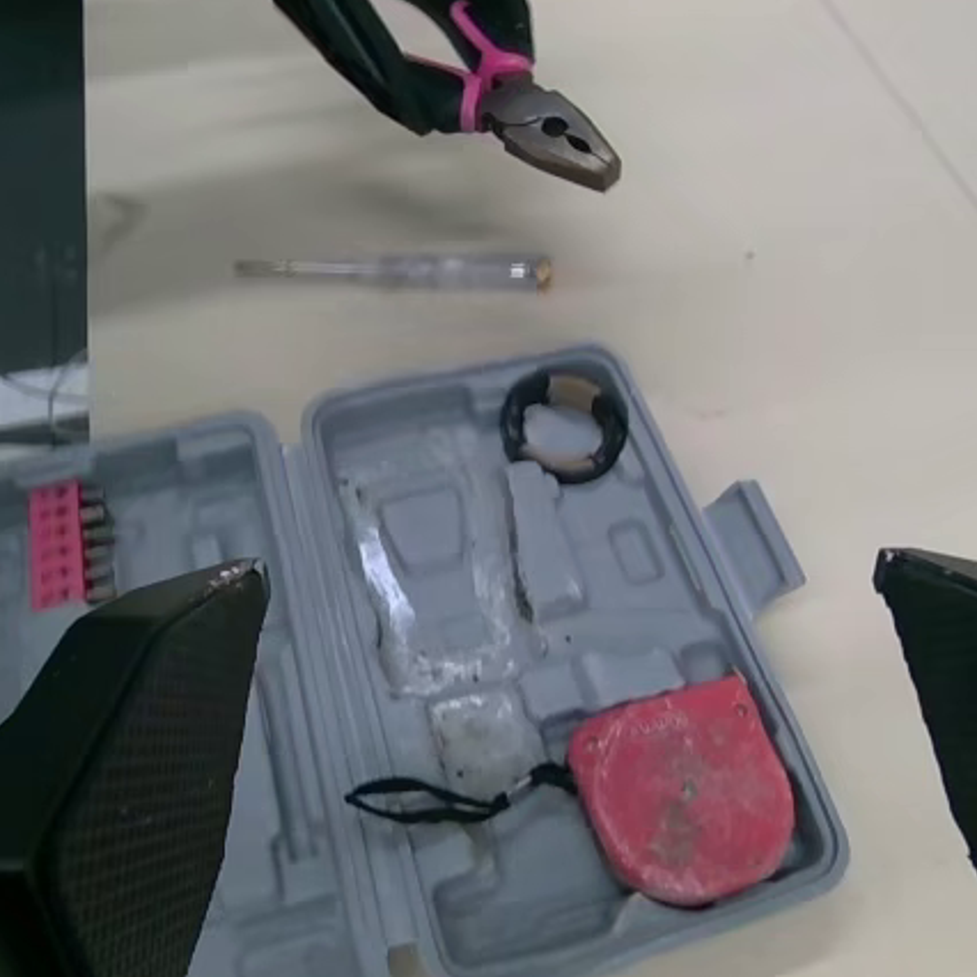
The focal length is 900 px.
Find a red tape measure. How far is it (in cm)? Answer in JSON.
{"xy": [677, 785], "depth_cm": 26.0}
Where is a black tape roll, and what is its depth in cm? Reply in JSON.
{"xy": [510, 427], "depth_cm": 32.5}
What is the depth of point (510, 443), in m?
0.323
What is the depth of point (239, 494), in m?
0.311
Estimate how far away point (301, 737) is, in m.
0.264
